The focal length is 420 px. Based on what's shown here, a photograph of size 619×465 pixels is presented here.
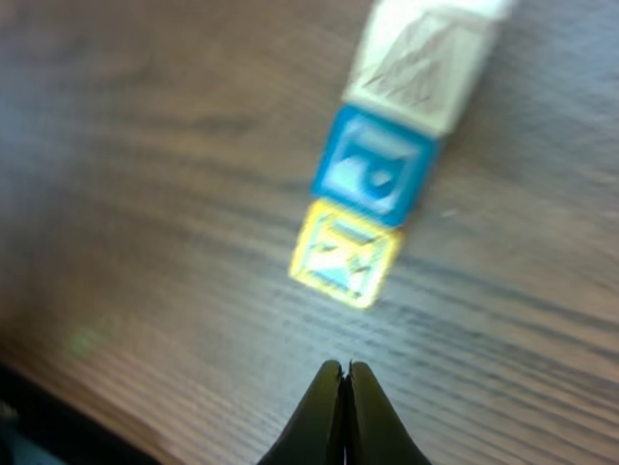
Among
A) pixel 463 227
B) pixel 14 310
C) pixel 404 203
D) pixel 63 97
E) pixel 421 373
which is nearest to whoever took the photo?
pixel 404 203

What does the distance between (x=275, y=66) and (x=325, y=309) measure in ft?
0.323

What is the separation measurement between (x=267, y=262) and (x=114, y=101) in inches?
3.75

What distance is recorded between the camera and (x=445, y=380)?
0.168m

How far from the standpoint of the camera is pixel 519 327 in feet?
0.494

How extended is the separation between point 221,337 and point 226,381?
0.025 m

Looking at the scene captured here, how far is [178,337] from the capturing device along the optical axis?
0.214m

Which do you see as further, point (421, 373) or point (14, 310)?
point (14, 310)

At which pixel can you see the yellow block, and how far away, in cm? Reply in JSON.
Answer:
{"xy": [343, 253], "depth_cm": 13.5}

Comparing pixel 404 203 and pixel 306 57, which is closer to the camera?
pixel 404 203

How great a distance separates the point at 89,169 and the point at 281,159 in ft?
0.321

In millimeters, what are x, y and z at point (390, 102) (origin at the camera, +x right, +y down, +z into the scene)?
(23, -36, 115)

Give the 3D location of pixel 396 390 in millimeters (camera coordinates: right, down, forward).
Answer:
(38, 68, 178)

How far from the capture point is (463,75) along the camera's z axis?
0.107m

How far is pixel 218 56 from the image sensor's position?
16.2 cm

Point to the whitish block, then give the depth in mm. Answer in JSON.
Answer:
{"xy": [423, 58], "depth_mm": 109}

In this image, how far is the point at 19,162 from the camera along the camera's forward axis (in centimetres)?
21.6

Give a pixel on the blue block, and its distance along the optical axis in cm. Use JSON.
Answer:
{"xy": [373, 168], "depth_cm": 12.3}

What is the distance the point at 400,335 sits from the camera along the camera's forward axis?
6.65 inches

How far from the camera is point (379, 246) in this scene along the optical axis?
12.9 centimetres
